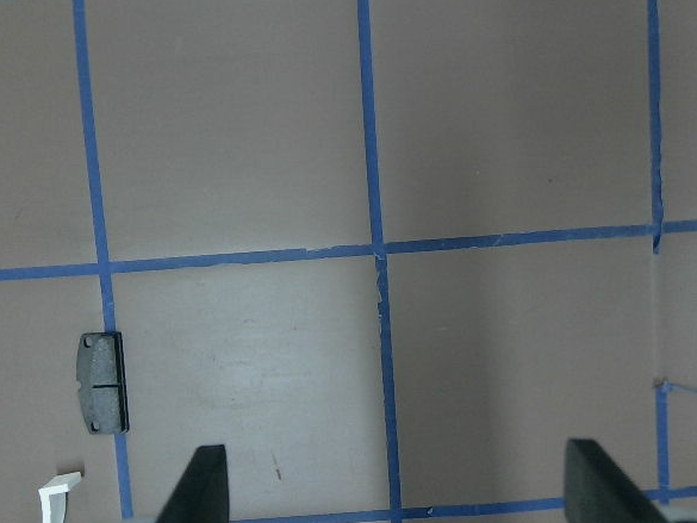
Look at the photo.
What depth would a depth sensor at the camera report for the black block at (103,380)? 478 mm.
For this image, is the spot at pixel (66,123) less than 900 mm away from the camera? Yep.
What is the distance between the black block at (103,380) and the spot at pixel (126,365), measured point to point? 22 mm.
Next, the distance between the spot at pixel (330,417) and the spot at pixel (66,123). 342 mm.
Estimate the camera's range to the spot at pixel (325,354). 486 mm.
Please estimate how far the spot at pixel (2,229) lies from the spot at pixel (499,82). 445 mm.
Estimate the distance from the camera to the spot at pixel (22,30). 464 mm.
